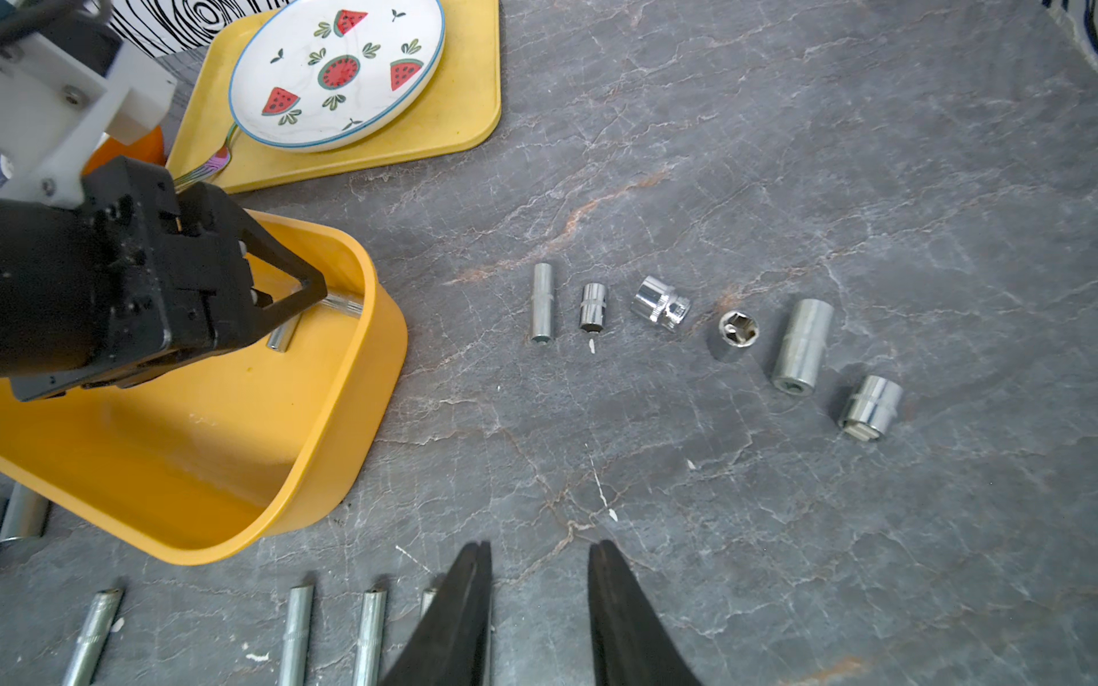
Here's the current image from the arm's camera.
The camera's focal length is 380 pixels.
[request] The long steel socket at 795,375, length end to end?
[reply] 1.9 inches
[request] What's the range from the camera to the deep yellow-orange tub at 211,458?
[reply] 9.8 inches
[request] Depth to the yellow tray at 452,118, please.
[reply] 12.5 inches
